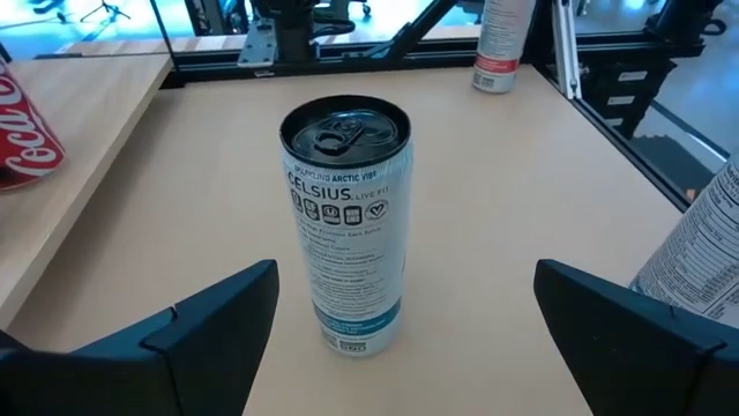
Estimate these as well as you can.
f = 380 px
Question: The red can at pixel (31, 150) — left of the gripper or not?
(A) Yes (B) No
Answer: A

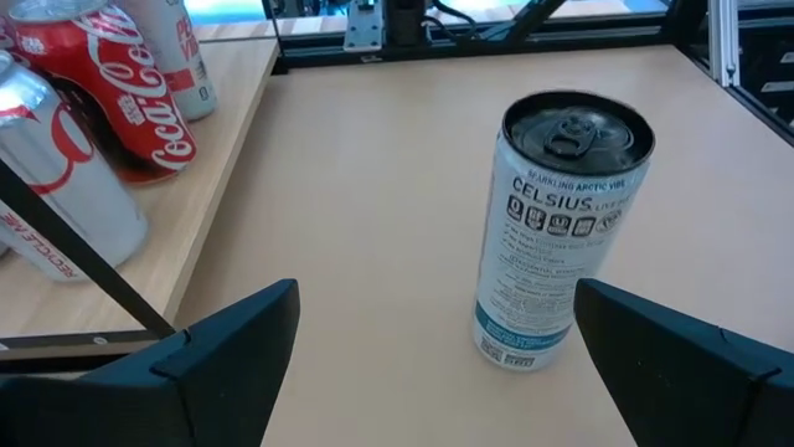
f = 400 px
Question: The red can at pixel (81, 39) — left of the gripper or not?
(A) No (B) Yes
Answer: B

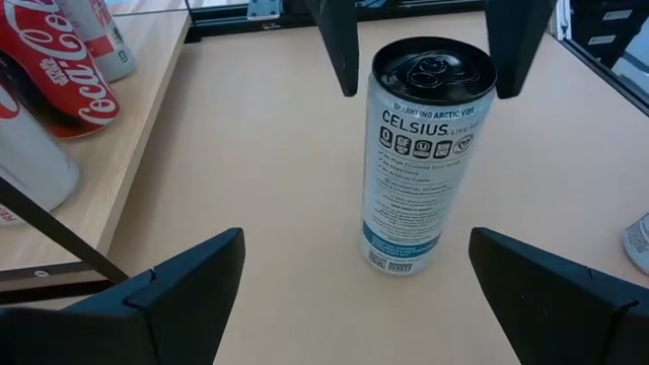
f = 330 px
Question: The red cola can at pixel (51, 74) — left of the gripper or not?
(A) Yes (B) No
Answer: A

